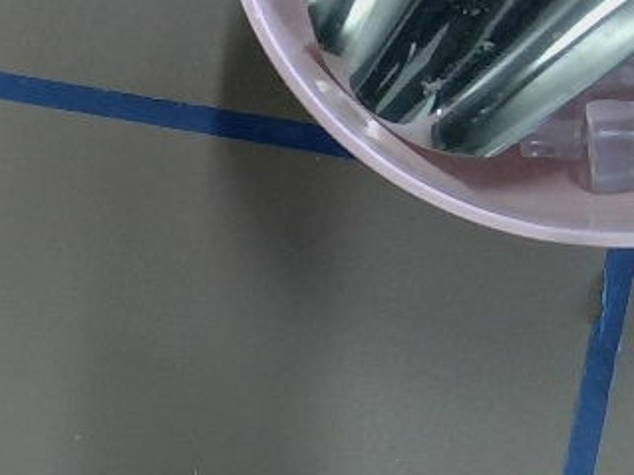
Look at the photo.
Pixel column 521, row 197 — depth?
~27.1 cm
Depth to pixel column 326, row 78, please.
~25.6 cm
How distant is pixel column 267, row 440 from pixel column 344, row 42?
~15.3 cm
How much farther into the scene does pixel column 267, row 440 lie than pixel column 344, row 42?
~7.5 cm
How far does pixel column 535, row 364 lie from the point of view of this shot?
~33.3 cm
